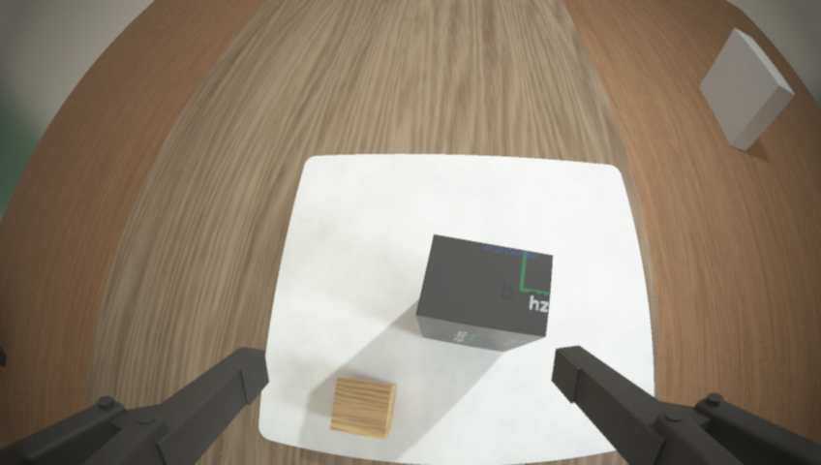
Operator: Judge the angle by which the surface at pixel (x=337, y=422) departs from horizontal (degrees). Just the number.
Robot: 0
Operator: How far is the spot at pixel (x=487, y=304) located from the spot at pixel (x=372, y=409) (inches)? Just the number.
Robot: 4.5
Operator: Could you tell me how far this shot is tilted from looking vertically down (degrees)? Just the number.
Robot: 25
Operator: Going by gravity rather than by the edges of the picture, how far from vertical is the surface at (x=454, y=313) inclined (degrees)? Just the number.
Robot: 90
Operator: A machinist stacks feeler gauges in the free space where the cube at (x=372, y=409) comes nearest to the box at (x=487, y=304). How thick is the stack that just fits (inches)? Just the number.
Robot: 1.7
